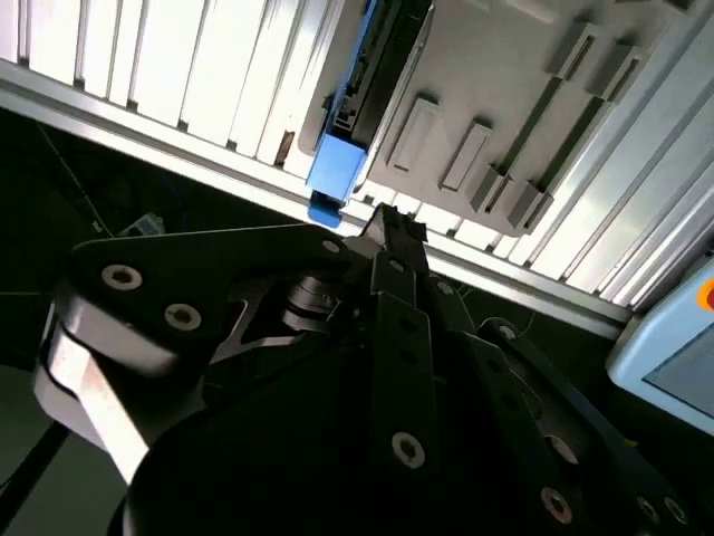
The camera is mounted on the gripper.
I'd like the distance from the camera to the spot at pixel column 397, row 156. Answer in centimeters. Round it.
around 34 cm
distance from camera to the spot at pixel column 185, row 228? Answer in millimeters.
around 1307 mm
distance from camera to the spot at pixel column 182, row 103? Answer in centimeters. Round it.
around 34 cm
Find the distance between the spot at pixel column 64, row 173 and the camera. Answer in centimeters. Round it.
around 122 cm
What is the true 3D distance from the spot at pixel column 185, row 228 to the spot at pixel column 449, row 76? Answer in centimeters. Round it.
around 114 cm
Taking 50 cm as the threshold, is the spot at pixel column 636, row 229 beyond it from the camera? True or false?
false
